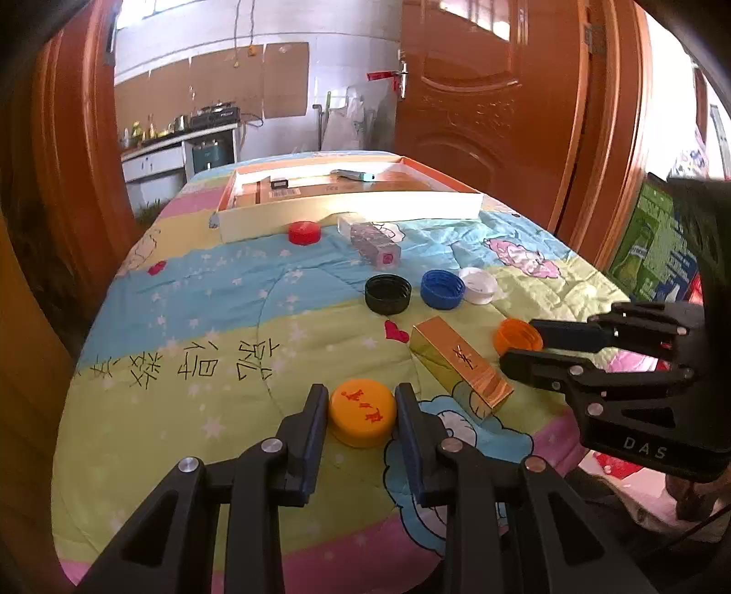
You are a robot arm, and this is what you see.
### What distance separates the surface at <296, 383> from the gold box at pixel <459, 365>? I need it in mm. Digits only.
79

### Of the surface at <156, 422> and the surface at <471, 129>, which lies nearer to the camera?
surface at <156, 422>

### which one is more distant the surface at <197, 305> or the surface at <126, 247>
surface at <126, 247>

### Where in the image do you see a yellow bottle cap, and how far from the camera (in mm)?
<362, 412>, 109 millimetres

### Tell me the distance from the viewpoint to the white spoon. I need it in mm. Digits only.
Not visible.

### Range to the red cap at pixel <304, 233>? I need it in mm. Digits only.
234

